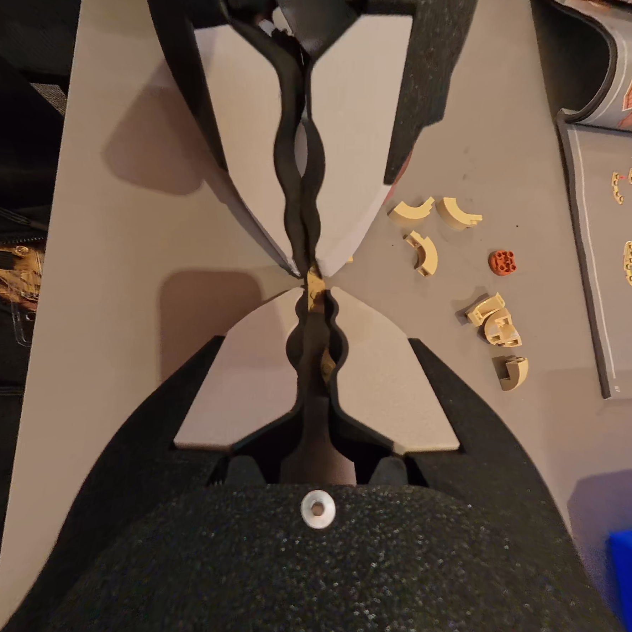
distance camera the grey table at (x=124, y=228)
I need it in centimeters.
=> 14.0cm
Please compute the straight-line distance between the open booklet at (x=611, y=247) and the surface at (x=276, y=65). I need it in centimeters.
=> 23.4cm
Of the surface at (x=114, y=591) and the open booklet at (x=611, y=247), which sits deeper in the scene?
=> the open booklet at (x=611, y=247)
